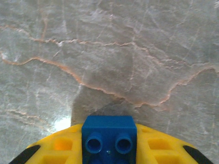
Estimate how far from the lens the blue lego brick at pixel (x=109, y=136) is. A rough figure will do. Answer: 8 cm
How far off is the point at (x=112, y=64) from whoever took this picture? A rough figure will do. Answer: 9 cm
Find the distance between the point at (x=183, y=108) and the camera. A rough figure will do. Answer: 9 cm
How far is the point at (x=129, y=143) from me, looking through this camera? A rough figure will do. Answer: 8 cm
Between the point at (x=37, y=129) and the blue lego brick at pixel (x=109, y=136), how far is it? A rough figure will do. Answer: 6 cm
